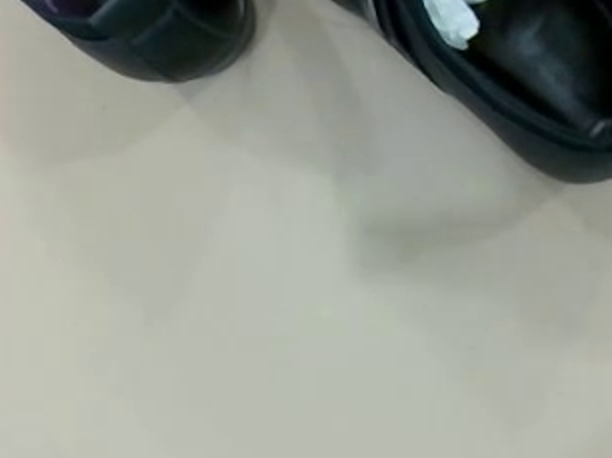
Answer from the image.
[request] What distance separates the spot at pixel (x=189, y=343) from the spot at pixel (x=471, y=379)? Measure in inches.
[reply] 5.7 inches.
[request] What distance separates the spot at pixel (x=231, y=151) from the spot at pixel (x=541, y=413)? Measure in inches.
[reply] 7.9 inches.
[request] What distance separates the spot at pixel (x=537, y=373) from the spot at pixel (x=107, y=21)? Measure in inches.
[reply] 9.9 inches.
[request] which is nearer, the spot at pixel (x=541, y=413) or the spot at pixel (x=107, y=21)
[reply] The spot at pixel (x=107, y=21).
[request] Compute the depth of the spot at pixel (x=189, y=343) in camera coordinates. Measure in inches.
[reply] 14.6 inches.
[request] Tell me the distance between the camera and the spot at pixel (x=537, y=373). Measure in inches.
[reply] 13.3 inches.
